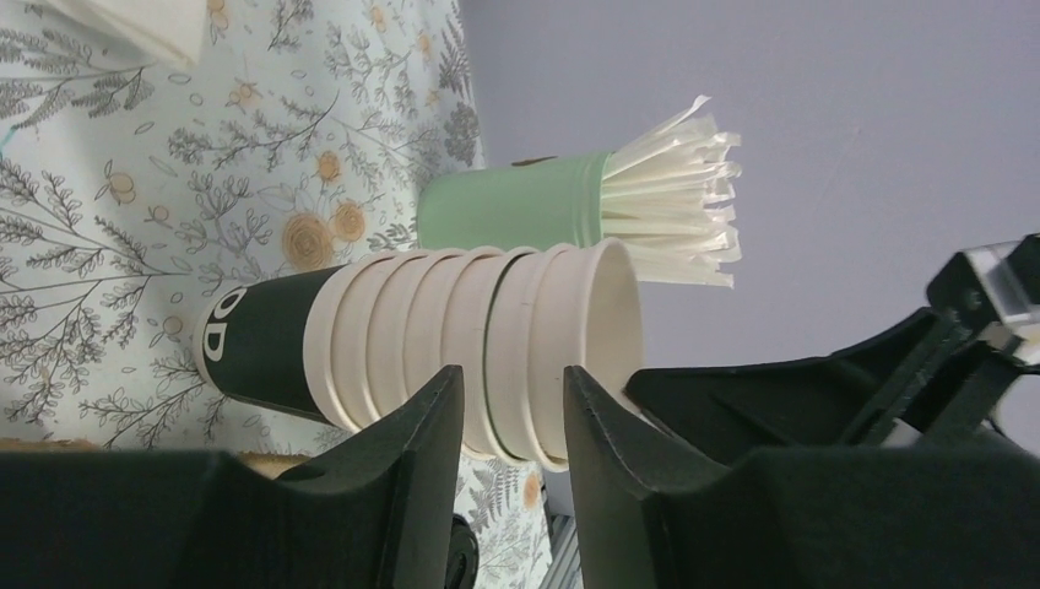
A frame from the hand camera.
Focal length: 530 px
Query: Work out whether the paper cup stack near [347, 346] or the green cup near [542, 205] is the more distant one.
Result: green cup
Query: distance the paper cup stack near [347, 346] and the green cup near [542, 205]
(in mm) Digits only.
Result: 223
